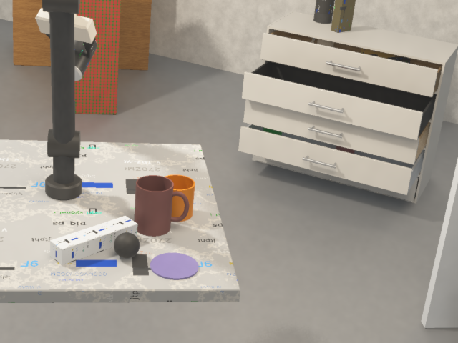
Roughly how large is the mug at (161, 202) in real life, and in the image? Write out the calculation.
Physical size: about 12.7 cm
Edges: (160, 235), (163, 176)
Size in the image = sqrt((163 - 160)^2 + (235 - 176)^2) = 59 px
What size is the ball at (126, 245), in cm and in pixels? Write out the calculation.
Physical size: about 5.2 cm
Edges: (126, 232), (126, 258)
Size in the image = 258 - 232 = 26 px
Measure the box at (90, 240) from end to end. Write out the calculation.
Physical size: about 19.1 cm
Edges: (50, 254), (136, 225)
Size in the image = sqrt((136 - 50)^2 + (254 - 225)^2) = 91 px
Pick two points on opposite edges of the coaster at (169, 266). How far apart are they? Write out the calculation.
Physical size: about 9.7 cm
Edges: (150, 266), (198, 266)
Size in the image = 198 - 150 = 48 px
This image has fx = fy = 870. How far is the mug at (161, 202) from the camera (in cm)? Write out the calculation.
Distance from the camera = focal length * physical size / size in the image = 870 * 12.7 / 59 = 187.3 cm
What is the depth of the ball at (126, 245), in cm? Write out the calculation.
Distance from the camera = focal length * physical size / size in the image = 870 * 5.2 / 26 = 174.0 cm
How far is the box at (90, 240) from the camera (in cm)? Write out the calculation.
Distance from the camera = focal length * physical size / size in the image = 870 * 19.1 / 91 = 182.6 cm
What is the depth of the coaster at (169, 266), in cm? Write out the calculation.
Distance from the camera = focal length * physical size / size in the image = 870 * 9.7 / 48 = 175.8 cm
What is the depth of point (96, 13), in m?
3.841
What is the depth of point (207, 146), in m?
3.833
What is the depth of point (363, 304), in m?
2.820
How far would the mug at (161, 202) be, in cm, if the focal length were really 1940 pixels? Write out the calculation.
Distance from the camera = focal length * physical size / size in the image = 1940 * 12.7 / 59 = 417.6 cm
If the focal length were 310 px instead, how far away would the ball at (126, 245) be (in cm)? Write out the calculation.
Distance from the camera = focal length * physical size / size in the image = 310 * 5.2 / 26 = 62.0 cm
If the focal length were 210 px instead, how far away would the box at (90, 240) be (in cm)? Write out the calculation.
Distance from the camera = focal length * physical size / size in the image = 210 * 19.1 / 91 = 44.1 cm
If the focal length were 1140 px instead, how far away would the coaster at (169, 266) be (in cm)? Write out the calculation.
Distance from the camera = focal length * physical size / size in the image = 1140 * 9.7 / 48 = 230.4 cm
